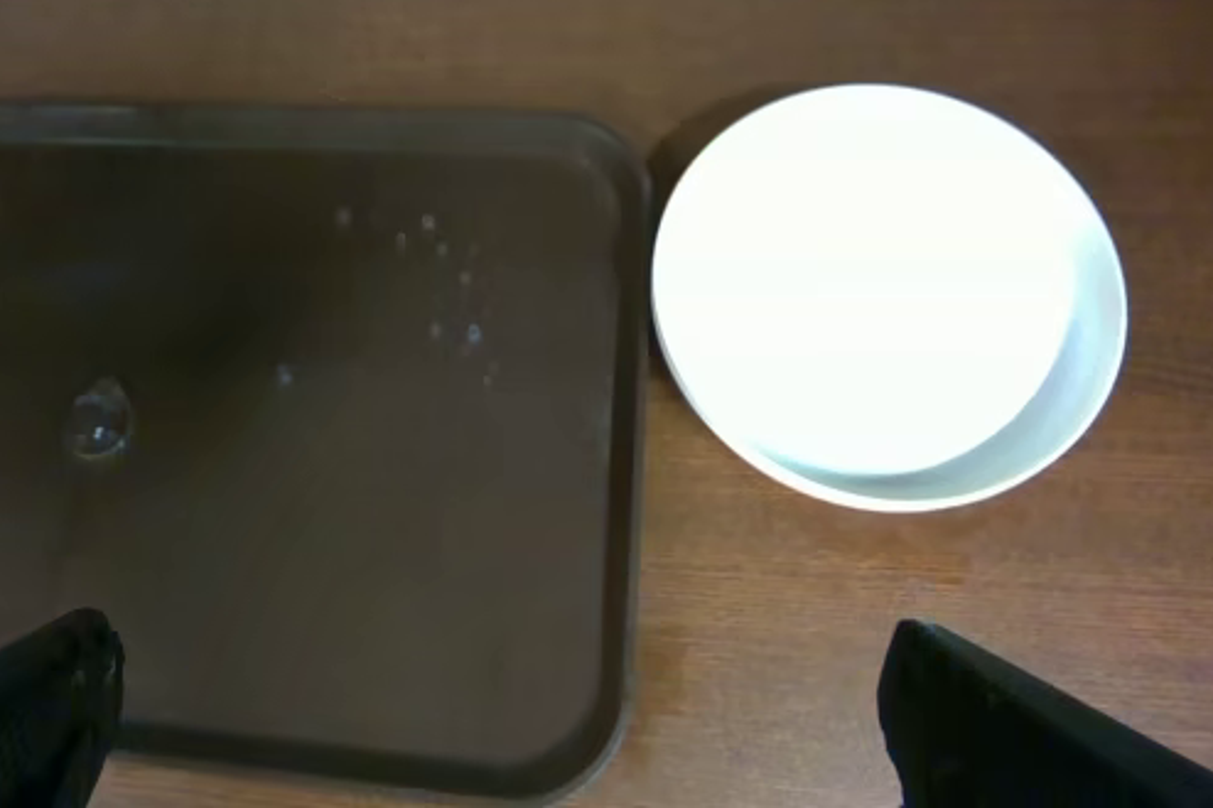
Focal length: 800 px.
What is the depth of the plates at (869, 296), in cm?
32.6
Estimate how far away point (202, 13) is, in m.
0.448
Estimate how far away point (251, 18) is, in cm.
44.3
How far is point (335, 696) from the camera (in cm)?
32.2
